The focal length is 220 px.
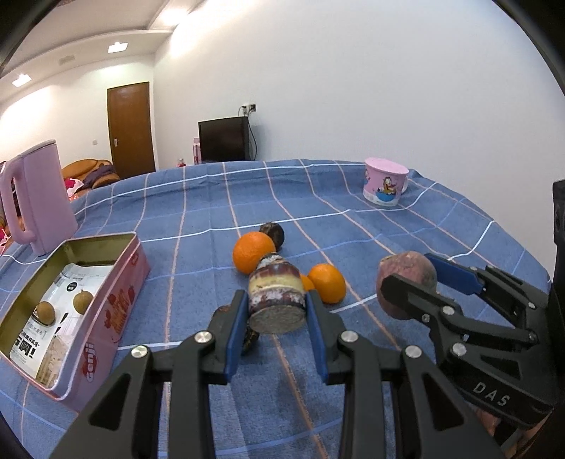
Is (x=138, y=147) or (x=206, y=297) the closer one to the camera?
(x=206, y=297)

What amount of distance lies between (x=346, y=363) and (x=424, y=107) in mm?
1149

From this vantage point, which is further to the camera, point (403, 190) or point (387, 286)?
point (403, 190)

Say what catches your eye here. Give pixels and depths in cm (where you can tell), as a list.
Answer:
- pink kettle (39,198)
- dark round fruit (274,233)
- open pink tin (117,282): 15.6 cm
- dark brown fruit (249,341): 13.9 cm
- pink mug (385,185): 39.4 cm

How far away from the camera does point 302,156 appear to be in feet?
4.56

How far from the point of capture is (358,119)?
99.1 centimetres

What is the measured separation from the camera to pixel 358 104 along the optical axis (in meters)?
0.95

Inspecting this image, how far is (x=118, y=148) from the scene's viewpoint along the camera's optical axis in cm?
300.2

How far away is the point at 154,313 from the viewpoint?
0.17 m

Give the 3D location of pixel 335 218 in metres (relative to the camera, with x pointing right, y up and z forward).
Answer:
(0.097, 0.038, 0.345)

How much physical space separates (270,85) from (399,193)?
4.674ft

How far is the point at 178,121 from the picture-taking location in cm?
256.3

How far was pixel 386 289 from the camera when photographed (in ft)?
0.40

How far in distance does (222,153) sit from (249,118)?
399 mm

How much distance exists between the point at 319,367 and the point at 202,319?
5.20 inches

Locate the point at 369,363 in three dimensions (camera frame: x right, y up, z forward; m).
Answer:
(0.032, -0.042, 0.061)

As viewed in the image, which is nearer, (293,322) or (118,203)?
(293,322)

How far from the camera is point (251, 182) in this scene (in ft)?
1.43
